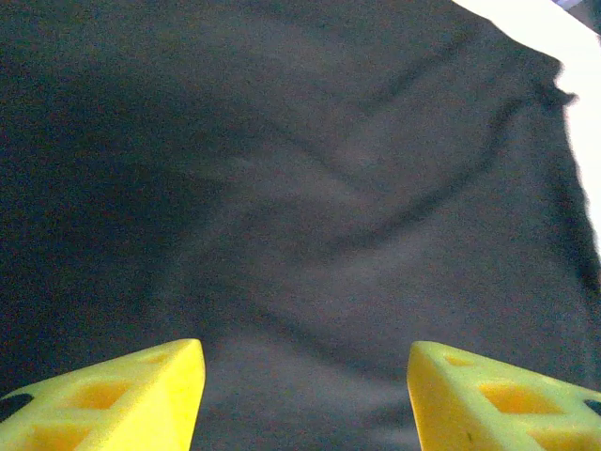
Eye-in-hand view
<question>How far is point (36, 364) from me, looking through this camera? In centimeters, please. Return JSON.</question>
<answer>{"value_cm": 11.9}</answer>
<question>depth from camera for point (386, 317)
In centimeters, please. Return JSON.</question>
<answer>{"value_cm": 20.5}</answer>
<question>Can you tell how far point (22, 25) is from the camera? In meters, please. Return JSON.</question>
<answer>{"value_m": 0.136}</answer>
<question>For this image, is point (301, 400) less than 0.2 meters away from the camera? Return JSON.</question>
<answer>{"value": true}</answer>
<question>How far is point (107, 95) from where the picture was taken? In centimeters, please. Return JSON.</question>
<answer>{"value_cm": 14.7}</answer>
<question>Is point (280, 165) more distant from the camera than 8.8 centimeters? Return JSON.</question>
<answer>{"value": true}</answer>
